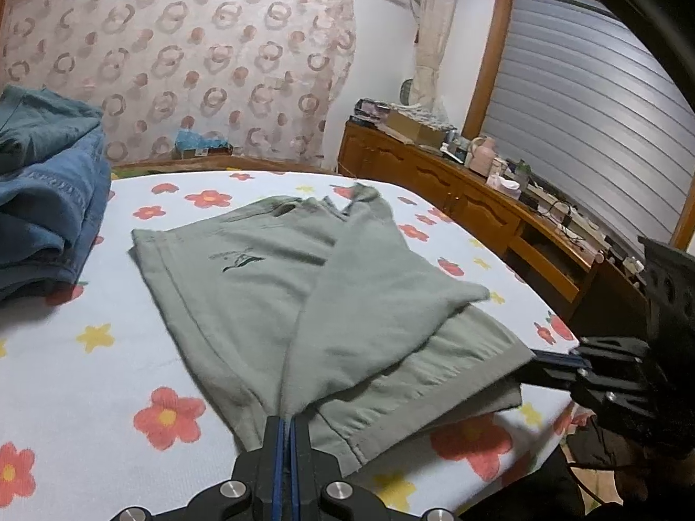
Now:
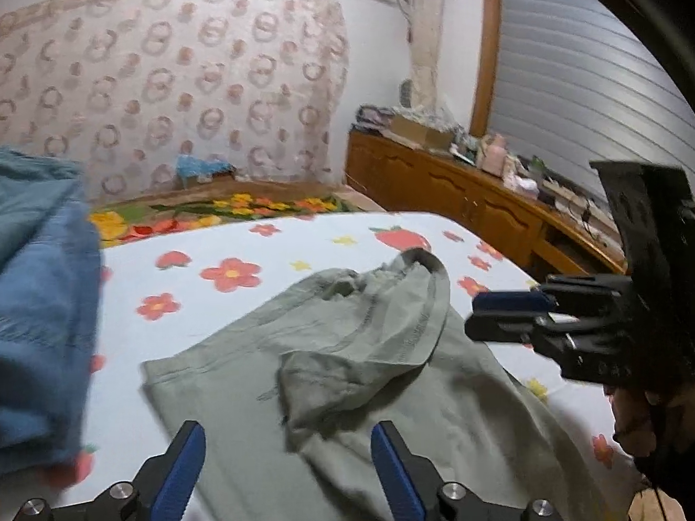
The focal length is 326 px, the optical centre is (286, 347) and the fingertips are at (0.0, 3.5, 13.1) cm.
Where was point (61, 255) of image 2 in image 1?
[89, 158]
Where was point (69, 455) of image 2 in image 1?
[70, 278]
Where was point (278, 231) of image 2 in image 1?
[252, 178]
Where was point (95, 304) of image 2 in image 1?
[102, 205]
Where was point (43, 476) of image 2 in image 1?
[42, 300]
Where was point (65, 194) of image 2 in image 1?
[93, 127]
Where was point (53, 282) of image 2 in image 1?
[83, 170]
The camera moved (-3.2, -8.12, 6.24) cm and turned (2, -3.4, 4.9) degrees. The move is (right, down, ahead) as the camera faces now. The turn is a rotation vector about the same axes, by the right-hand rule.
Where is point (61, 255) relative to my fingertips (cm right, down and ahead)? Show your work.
In image 1: (89, 158)
Lens distortion: too large to triangulate
Depth ≈ 15.3 cm
Right of the camera ≈ -13.3 cm
Down from the camera ≈ -5.4 cm
Offset = (right, down, depth) − fingertips = (-13.3, -5.4, 15.3) − (0.0, 3.5, 13.1) = (-13.3, -8.9, 2.2) cm
Would the fingertips close on that exact spot? no
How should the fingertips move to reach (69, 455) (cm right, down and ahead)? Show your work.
In image 1: (70, 278)
Lens distortion: too large to triangulate
Depth ≈ 12.7 cm
Right of the camera ≈ -10.7 cm
Down from the camera ≈ 5.3 cm
Offset = (right, down, depth) − fingertips = (-10.7, 5.3, 12.7) − (0.0, 3.5, 13.1) = (-10.7, 1.8, -0.4) cm
Would the fingertips close on that exact spot? no
